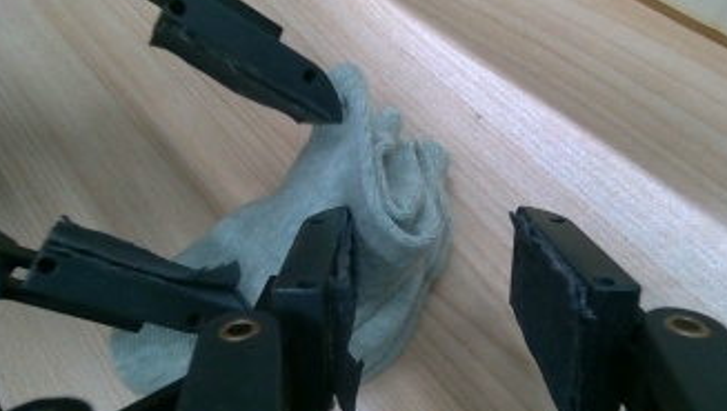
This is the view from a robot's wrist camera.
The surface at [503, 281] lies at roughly 0.122 metres from the camera.
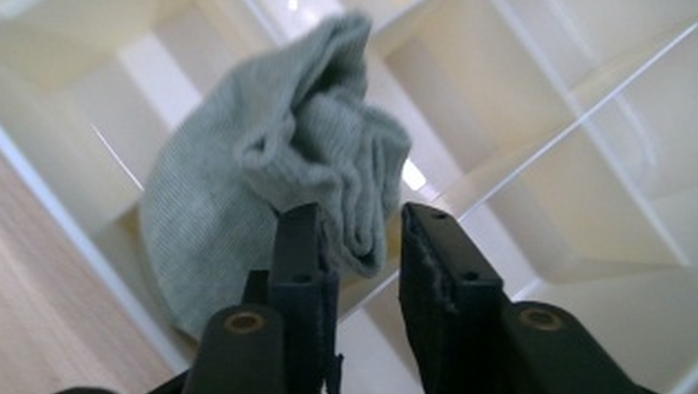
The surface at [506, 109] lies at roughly 0.177 metres from the camera.
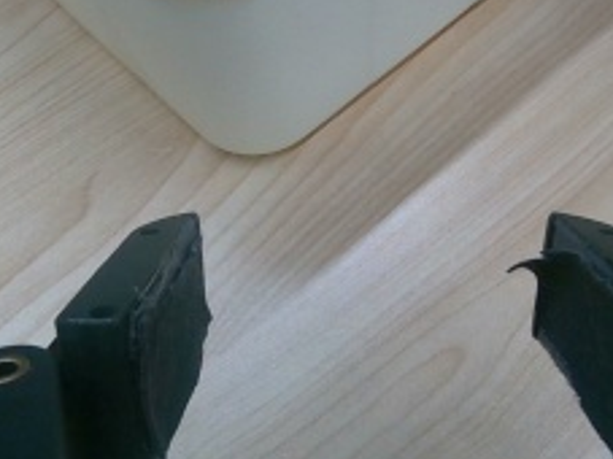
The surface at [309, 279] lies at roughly 0.184 metres from the camera.
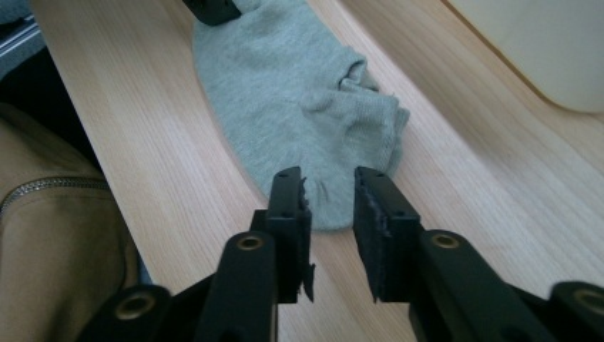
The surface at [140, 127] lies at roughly 0.187 metres from the camera.
